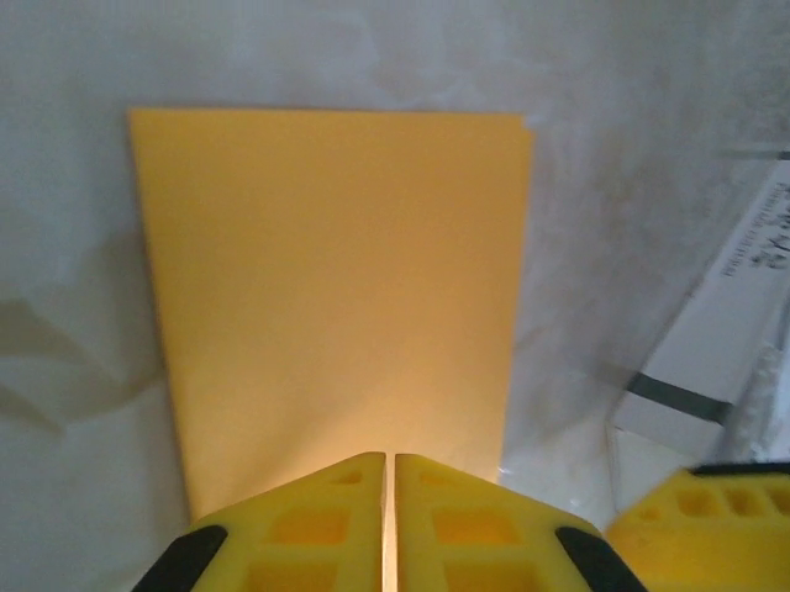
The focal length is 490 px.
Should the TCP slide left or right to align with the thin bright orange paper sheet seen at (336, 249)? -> Should be left.
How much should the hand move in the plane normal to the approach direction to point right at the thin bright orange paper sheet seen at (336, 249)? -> The in-plane displacement from the gripper axis to the thin bright orange paper sheet seen at (336, 249) amounts to 1.1 centimetres left and 3.9 centimetres up.
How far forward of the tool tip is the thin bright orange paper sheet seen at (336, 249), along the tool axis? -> The thin bright orange paper sheet seen at (336, 249): 2.1 centimetres.
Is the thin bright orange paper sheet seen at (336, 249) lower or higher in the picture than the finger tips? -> In the picture, the thin bright orange paper sheet seen at (336, 249) appears higher than the finger tips.
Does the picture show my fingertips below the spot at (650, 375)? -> Yes.
